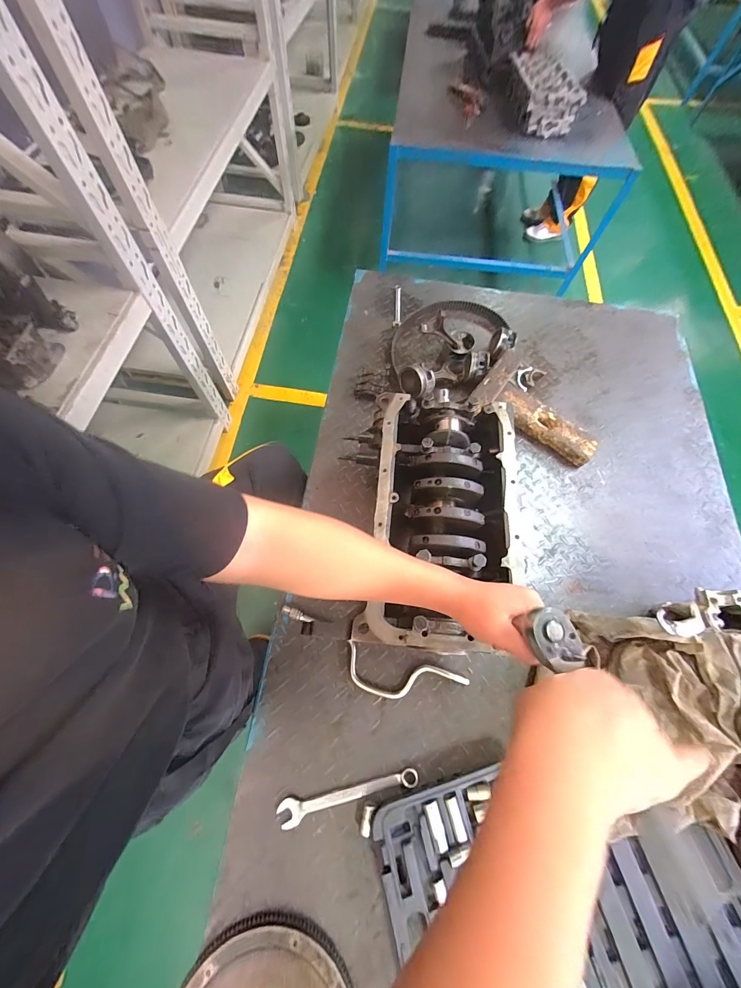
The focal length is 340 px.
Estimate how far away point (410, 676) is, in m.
0.65
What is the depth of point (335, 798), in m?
0.58
